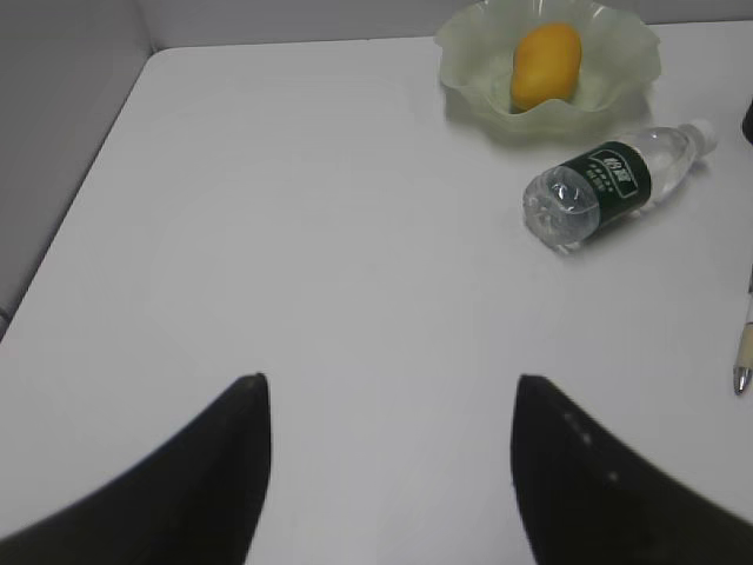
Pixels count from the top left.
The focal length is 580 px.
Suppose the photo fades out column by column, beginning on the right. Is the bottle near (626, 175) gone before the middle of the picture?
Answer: yes
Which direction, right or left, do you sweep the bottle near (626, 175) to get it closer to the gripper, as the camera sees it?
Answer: left
